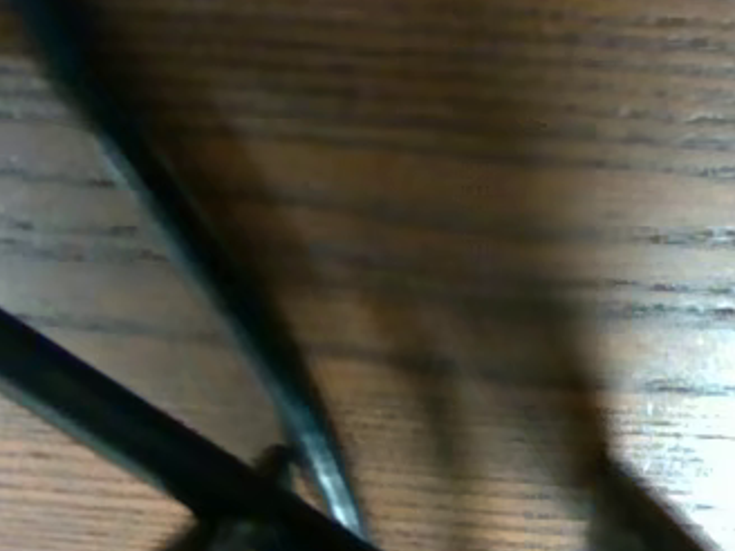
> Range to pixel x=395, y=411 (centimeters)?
9.6 centimeters.
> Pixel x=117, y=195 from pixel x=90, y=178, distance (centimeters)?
0.4 centimeters.
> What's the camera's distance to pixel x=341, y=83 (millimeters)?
77 millimeters.
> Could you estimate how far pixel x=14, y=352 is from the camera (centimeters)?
7.9 centimeters.
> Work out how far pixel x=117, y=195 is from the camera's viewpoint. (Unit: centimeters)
8.9 centimeters.
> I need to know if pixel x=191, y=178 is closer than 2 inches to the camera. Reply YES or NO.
NO.
